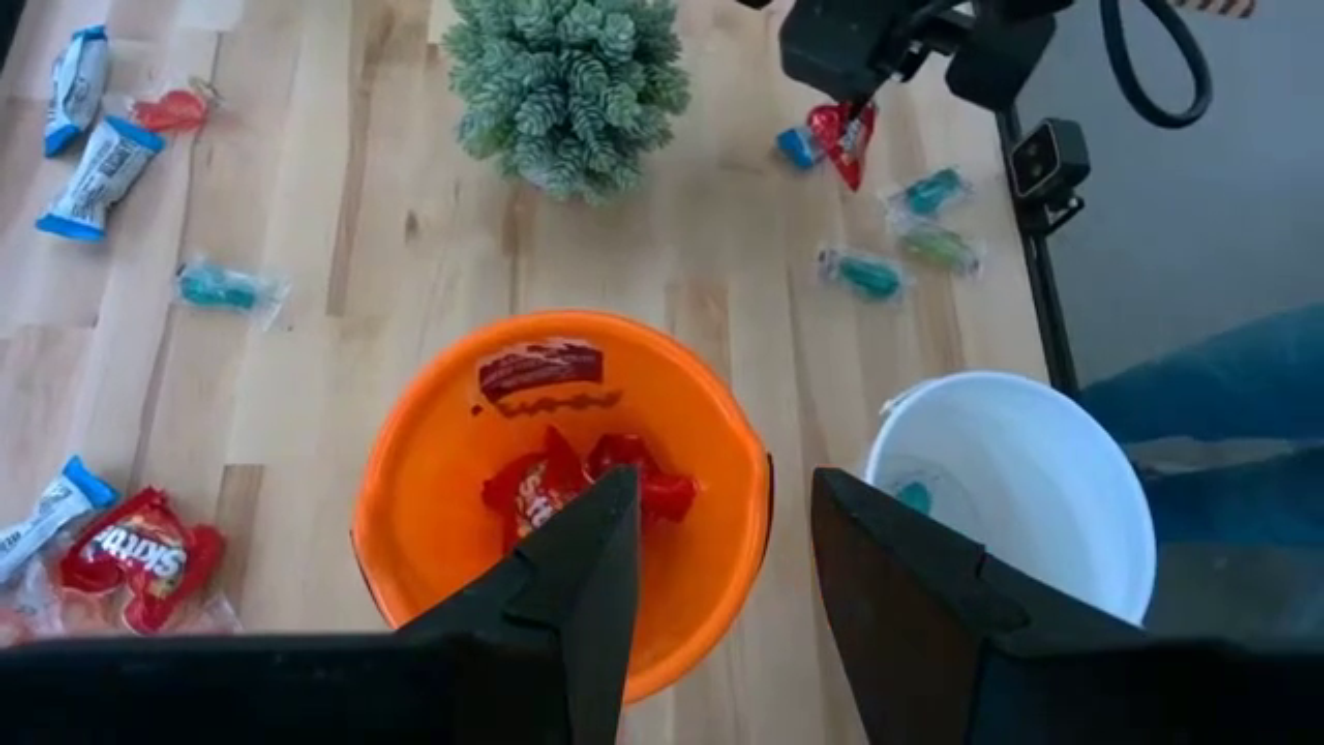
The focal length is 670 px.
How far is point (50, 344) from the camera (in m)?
0.397
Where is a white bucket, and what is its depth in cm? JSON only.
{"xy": [996, 456], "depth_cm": 39.4}
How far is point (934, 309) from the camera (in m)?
0.478
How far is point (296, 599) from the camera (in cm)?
37.3
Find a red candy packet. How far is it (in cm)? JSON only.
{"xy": [135, 549], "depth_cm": 34.4}
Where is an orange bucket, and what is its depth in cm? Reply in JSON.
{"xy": [576, 371], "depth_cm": 33.6}
